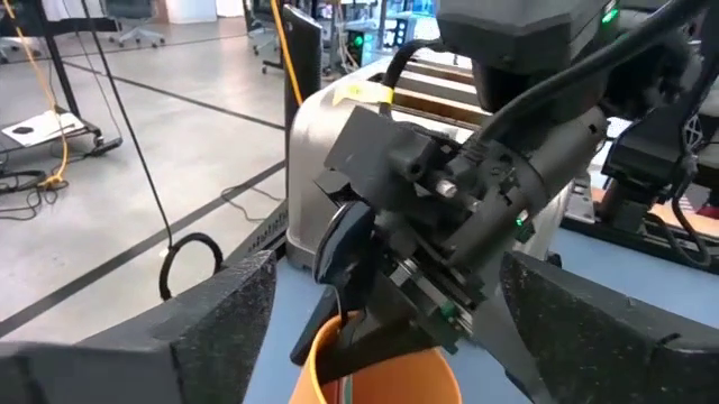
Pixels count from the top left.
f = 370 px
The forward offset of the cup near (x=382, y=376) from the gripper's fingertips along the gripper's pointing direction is 7.0 centimeters.
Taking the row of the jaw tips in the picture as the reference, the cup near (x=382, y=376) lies below it.
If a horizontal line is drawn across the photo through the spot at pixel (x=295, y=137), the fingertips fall below it.
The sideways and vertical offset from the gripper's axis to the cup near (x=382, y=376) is 0.1 centimeters right and 11.2 centimeters down.
